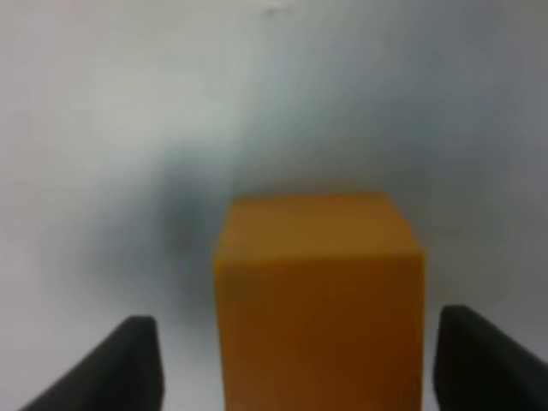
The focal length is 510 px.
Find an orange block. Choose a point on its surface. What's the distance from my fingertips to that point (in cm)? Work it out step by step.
Where the fingertips would meet: pixel (292, 341), depth ≈ 12.0 cm
Orange block: pixel (320, 277), depth ≈ 9.4 cm
Ahead = object depth - fingertip depth = 9.4 - 12.0 = -2.6 cm
Right of the fingertips ≈ 0.4 cm
Down from the fingertips ≈ -1.8 cm
Straight-line distance = sqrt(ahead^2 + right^2 + down^2) = sqrt((-2.6)^2 + 0.4^2 + (-1.8)^2) = 3.2 cm
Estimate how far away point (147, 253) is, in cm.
13.0
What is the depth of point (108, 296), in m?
0.133
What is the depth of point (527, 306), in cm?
13.3
